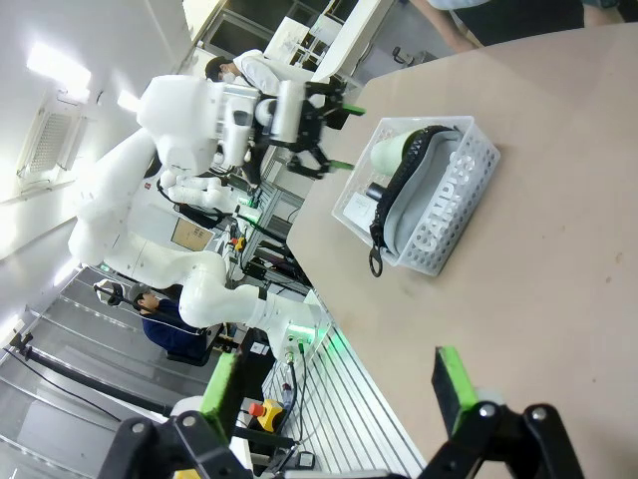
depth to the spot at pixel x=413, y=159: 45.7 cm.
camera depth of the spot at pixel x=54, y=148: 236.1 cm.
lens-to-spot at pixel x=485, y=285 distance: 38.4 cm.
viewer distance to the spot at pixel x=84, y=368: 311.8 cm.
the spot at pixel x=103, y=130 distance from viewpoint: 330.7 cm.
